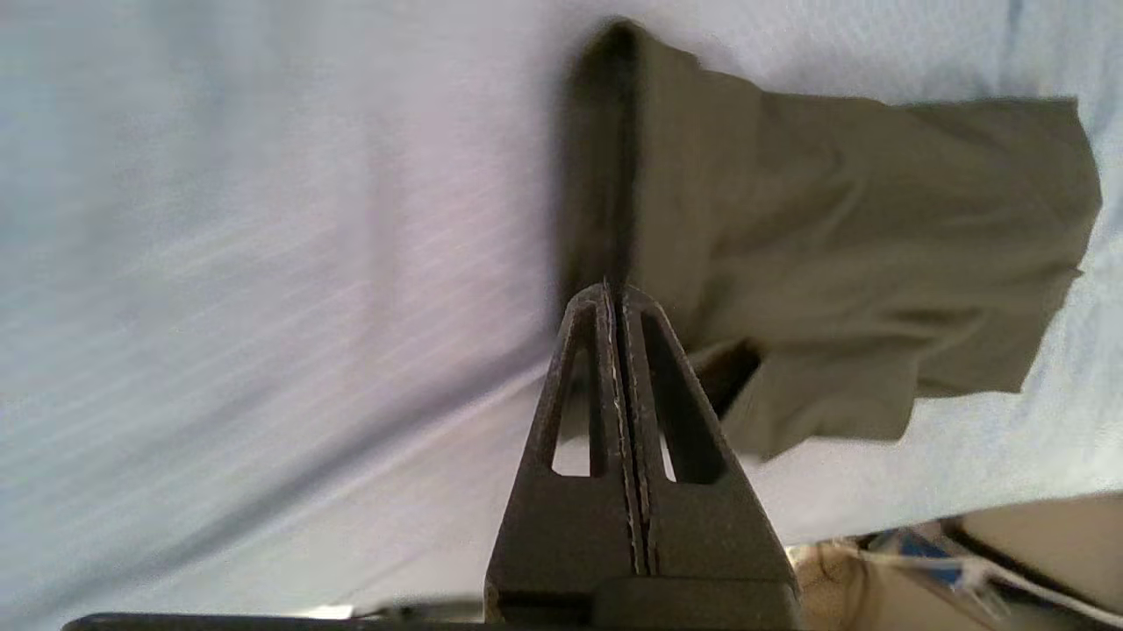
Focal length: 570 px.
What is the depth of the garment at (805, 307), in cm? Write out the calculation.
Actual span ≈ 15.4 cm
Edge pixels: (781, 451), (842, 98)
Span in the image = √((842 - 781)² + (451 - 98)²) = 358 px
Depth = focal length · actual span / span in the image = 570 · 15.4 / 358 = 24.5 cm
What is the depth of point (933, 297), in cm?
26.6
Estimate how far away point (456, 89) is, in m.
0.186
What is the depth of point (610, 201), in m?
0.204
